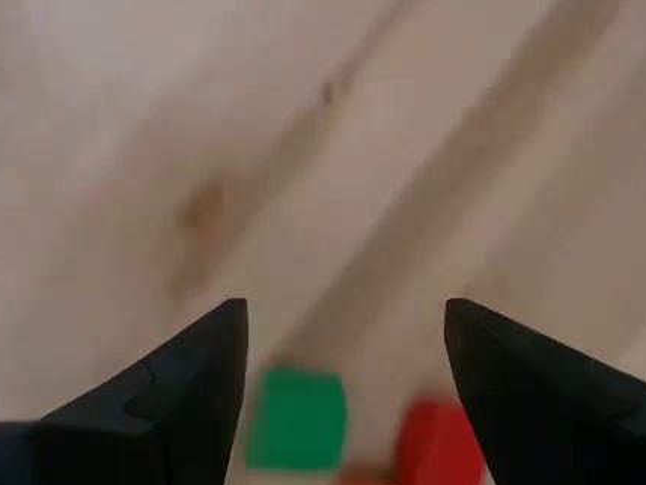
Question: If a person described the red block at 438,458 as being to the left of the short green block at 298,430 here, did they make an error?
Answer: yes

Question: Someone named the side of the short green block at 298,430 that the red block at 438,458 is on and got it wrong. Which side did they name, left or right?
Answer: left

